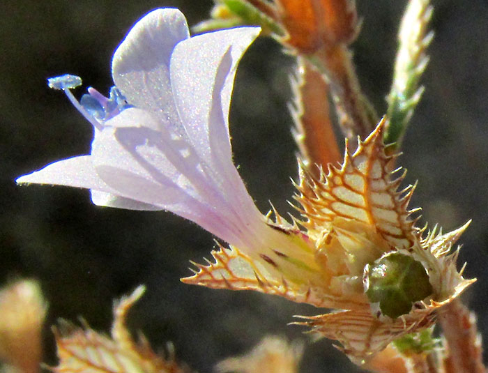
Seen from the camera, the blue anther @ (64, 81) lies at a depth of 4.0 centimetres.
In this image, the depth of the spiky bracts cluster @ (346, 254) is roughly 3.7 centimetres.
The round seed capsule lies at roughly 3.5 centimetres from the camera.
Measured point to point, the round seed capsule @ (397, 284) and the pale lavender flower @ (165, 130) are 1.1 centimetres apart.
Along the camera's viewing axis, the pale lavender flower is 3.6 centimetres out.
